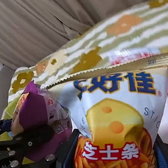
[request] What depth does the camera see pixel 27,22 at? Use a full sentence.
[reply] The range from the camera to pixel 27,22 is 1.252 meters.
[request] Now find how far pixel 112,93 is from pixel 147,160. Use a full sentence.
[reply] A straight line from pixel 147,160 to pixel 112,93 would be 0.050 meters long.
[request] Please tell me the depth of pixel 113,101 as seen from the camera. Use a full sentence.
[reply] In camera coordinates, pixel 113,101 has a depth of 0.076 meters.
[request] At what distance from the camera does pixel 112,93 appear? Use a full sentence.
[reply] In this image, the depth of pixel 112,93 is roughly 0.078 meters.
[request] Depth check: is pixel 19,93 in front of pixel 94,141 from the camera's point of view?
[reply] No.
[request] distance from pixel 94,141 to pixel 85,40? Use a full sentence.
[reply] The real-world distance between pixel 94,141 and pixel 85,40 is approximately 1.103 meters.
[request] Would you say pixel 147,160 sits under 0.05 meters away from the camera?
[reply] No.
[request] Report the depth value at pixel 85,40. Use a full sentence.
[reply] The camera depth at pixel 85,40 is 1.092 meters.
